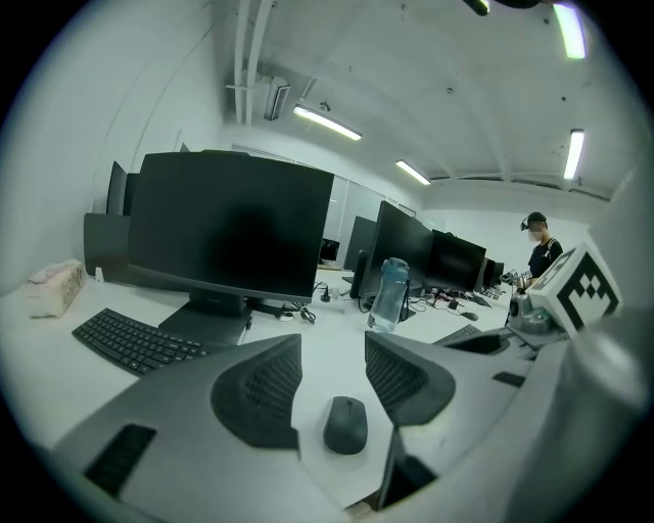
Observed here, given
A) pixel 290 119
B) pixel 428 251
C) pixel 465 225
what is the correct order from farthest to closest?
1. pixel 465 225
2. pixel 290 119
3. pixel 428 251

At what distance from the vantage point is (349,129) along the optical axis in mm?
2002

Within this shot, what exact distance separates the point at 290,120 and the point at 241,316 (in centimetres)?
347.4

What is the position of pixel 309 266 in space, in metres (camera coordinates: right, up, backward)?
(-0.049, -0.014, -0.356)

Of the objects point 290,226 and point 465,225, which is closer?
point 290,226

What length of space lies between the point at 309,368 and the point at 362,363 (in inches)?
5.24

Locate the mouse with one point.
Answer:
(345, 423)

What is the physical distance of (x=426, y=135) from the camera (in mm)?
2359

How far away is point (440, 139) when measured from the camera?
91.00 inches

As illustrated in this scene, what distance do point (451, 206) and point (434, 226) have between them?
72.0 cm

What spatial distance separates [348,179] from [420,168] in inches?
94.20

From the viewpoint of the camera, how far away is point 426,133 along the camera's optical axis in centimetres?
230.5

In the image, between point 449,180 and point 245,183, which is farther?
point 449,180

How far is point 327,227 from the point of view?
305.5 cm

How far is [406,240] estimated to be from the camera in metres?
0.578

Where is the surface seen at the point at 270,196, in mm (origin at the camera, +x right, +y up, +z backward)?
(-132, 140, -315)

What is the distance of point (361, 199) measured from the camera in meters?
3.271

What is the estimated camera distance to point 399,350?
0.221ft
